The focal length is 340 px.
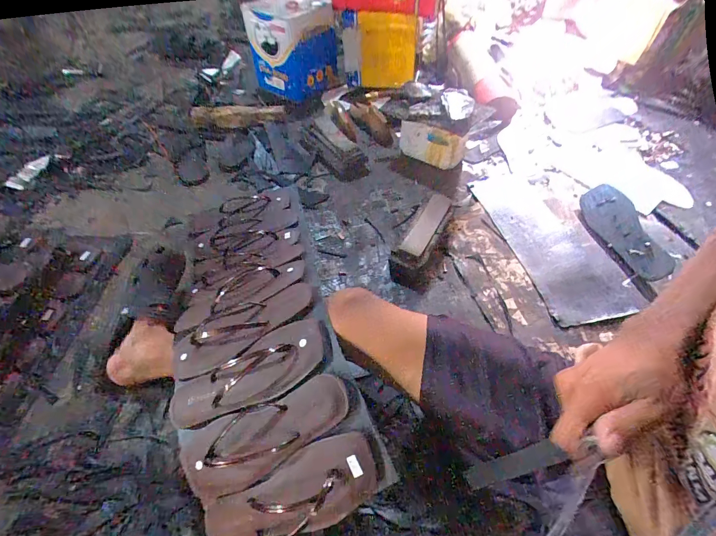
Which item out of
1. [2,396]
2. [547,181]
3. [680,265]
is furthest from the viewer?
[547,181]

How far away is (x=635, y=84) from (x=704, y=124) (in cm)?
22.6

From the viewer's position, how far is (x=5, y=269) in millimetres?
665

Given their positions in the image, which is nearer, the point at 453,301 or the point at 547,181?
the point at 453,301

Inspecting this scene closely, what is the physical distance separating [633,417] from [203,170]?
110.7 cm

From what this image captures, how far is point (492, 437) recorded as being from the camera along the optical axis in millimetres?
442

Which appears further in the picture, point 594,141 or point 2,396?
point 594,141

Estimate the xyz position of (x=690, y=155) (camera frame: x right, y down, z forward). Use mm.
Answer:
(910, -307, 929)

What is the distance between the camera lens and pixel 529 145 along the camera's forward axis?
989mm

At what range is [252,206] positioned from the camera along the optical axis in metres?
0.845

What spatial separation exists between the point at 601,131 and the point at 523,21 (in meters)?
0.547

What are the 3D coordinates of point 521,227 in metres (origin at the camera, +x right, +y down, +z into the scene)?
(0.402, -0.099, 0.836)

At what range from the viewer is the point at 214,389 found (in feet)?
1.670

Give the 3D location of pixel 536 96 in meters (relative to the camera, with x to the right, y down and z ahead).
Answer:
(0.561, -0.538, 1.068)

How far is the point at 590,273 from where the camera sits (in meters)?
0.748

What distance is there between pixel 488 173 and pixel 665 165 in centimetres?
47.0

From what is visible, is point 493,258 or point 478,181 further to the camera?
point 478,181

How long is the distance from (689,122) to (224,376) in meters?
1.399

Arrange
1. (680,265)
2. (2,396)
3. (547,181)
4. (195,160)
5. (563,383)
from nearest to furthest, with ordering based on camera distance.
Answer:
(563,383)
(2,396)
(680,265)
(547,181)
(195,160)

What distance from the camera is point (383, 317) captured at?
20.08 inches

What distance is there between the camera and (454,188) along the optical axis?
36.23 inches

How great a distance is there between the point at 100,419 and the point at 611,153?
135.9 cm

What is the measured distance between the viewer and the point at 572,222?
828 millimetres
